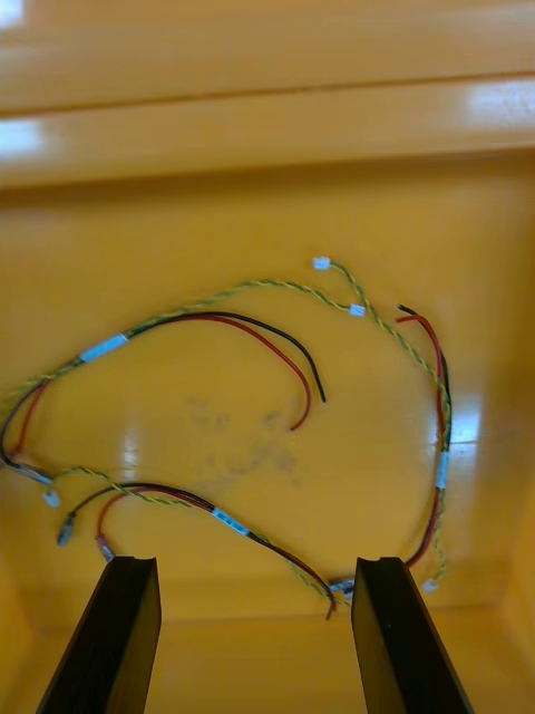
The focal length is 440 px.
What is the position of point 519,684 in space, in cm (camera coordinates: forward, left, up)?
(24.5, -14.7, -18.4)

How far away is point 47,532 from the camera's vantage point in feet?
0.795

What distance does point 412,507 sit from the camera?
0.784 feet

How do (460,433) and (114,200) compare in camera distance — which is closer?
(114,200)

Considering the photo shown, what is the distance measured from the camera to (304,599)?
0.888 feet

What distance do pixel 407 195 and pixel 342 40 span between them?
0.084 metres

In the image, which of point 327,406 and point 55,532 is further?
point 55,532

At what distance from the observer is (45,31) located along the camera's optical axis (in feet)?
0.304

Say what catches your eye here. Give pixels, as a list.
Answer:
- cables (216, 318)

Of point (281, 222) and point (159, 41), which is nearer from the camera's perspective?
point (159, 41)

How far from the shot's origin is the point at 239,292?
7.21 inches

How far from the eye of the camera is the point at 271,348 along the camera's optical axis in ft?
0.639

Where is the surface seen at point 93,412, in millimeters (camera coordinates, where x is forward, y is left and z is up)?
(208, 78, -26)

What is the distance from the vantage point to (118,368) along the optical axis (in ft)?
0.649

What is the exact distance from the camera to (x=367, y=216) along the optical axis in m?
0.171

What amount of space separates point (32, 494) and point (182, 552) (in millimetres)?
87

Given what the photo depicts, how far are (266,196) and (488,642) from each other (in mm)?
286

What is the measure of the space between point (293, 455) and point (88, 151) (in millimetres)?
165
